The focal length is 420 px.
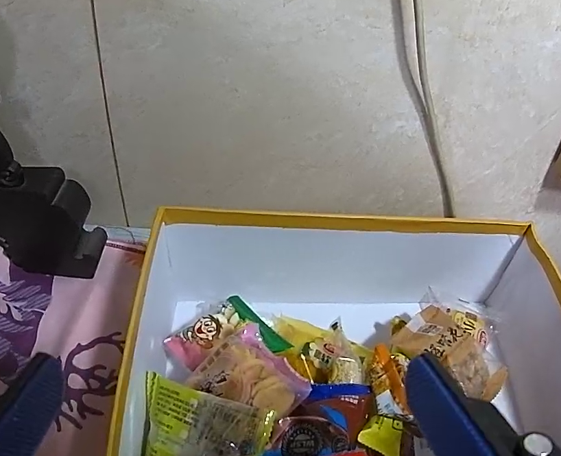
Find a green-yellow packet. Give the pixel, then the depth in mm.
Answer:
(192,430), 215 mm

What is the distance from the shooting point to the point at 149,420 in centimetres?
23.7

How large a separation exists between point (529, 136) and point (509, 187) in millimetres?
66

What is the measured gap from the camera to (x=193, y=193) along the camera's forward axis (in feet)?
1.409

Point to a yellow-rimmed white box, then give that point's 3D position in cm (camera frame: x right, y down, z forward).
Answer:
(343,224), at (4.8, -0.3, 32.0)

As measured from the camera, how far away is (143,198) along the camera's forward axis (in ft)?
1.421

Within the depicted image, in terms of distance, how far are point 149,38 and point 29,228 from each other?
204mm

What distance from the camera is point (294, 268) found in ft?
1.155

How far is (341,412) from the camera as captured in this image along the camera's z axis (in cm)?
24.6

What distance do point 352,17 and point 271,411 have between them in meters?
0.291

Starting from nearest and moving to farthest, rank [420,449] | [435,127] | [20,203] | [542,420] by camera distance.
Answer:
[420,449] < [542,420] < [20,203] < [435,127]

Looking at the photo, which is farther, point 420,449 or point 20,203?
point 20,203

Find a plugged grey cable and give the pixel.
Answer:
[418,5]

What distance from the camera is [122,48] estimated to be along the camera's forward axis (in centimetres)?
31.9

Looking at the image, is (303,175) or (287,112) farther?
(303,175)

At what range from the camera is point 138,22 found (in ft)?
0.998

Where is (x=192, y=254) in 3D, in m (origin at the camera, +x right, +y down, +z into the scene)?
(-0.071, 0.021, 0.334)

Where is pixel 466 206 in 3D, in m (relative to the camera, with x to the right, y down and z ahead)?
(0.211, -0.024, 0.442)

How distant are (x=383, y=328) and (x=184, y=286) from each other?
188mm

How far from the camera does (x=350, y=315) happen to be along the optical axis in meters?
0.386
